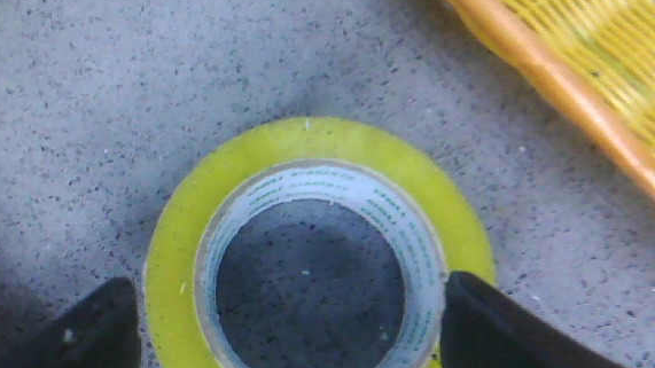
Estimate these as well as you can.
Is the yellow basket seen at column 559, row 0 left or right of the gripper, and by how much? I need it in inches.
right: 3.9 in
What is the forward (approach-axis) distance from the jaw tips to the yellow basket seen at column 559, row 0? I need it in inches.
4.6 in
